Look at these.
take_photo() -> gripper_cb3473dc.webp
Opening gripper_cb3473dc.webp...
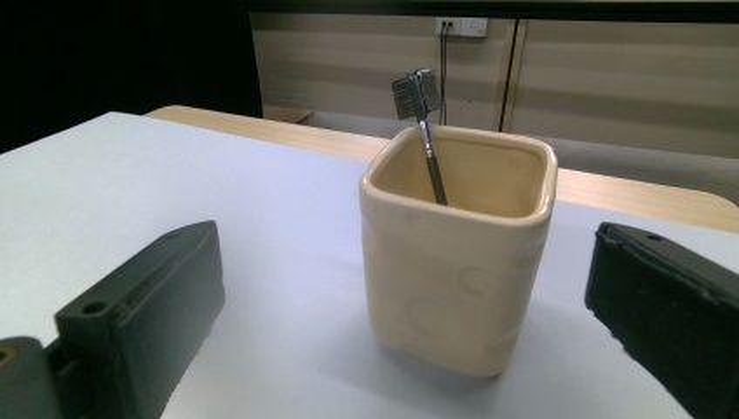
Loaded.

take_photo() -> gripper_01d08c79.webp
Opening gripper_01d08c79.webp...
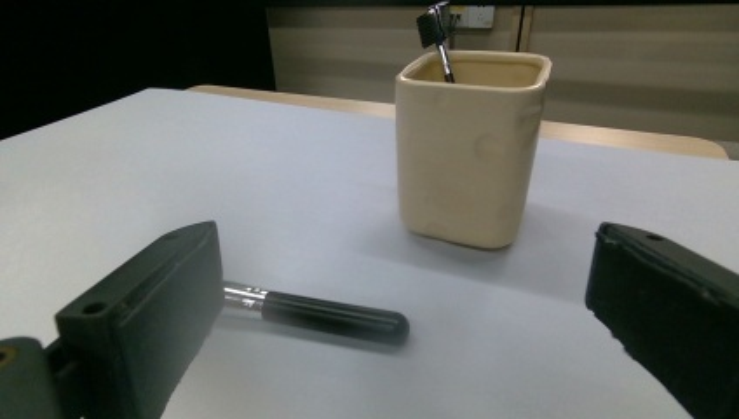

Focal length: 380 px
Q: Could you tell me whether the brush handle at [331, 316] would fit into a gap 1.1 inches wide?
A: Yes
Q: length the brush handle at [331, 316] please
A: 3.1 inches
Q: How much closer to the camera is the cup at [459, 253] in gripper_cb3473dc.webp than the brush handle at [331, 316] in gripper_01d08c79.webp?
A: 1.7 inches
